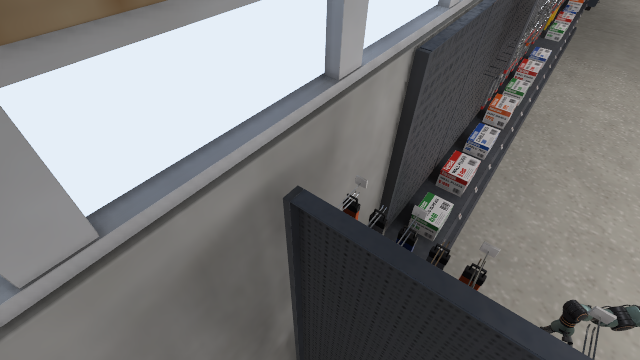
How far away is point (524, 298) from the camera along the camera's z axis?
9.757 feet

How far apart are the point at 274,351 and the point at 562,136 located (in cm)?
491.4

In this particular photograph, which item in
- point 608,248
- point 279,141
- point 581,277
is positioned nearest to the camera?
point 279,141

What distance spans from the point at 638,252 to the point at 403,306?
12.473 feet

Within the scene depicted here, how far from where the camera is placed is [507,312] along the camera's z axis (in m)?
0.779

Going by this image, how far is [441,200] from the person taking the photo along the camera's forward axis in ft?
8.730

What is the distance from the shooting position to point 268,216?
47.60 inches

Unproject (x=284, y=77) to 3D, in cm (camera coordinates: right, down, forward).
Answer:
(-12.0, -34.7, 111.6)

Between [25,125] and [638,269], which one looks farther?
[638,269]

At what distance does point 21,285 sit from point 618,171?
5673 mm

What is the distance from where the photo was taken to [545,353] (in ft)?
2.349

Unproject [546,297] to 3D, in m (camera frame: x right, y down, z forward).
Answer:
(2.050, 1.063, 2.986)

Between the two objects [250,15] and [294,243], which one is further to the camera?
[294,243]

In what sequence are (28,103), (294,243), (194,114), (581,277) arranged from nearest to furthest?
(28,103), (194,114), (294,243), (581,277)

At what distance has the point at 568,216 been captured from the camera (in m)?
3.667

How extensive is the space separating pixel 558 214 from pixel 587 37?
19.976 feet

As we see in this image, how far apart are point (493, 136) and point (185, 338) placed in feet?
10.685

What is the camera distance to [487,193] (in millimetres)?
3888

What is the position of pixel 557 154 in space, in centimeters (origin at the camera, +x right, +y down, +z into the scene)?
(318.9, -34.2, 442.9)

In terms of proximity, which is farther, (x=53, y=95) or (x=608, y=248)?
(x=608, y=248)

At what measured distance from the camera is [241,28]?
2.897ft

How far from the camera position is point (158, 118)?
0.806 metres

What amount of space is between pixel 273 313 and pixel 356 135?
0.999 meters
